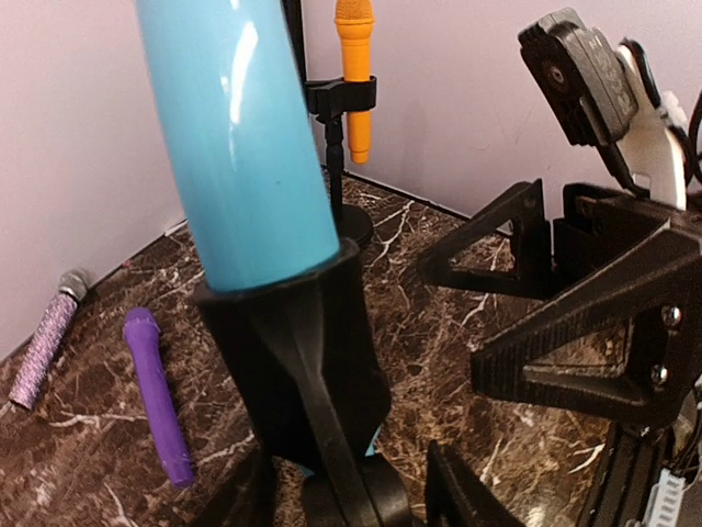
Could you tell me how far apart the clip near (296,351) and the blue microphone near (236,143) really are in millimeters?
43 mm
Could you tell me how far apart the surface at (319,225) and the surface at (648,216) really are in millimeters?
118 mm
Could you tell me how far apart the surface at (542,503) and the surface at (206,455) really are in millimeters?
341 mm
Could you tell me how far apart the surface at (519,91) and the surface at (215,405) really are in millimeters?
595 mm
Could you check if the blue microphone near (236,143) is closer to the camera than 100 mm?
yes
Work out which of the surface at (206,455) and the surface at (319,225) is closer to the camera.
the surface at (319,225)
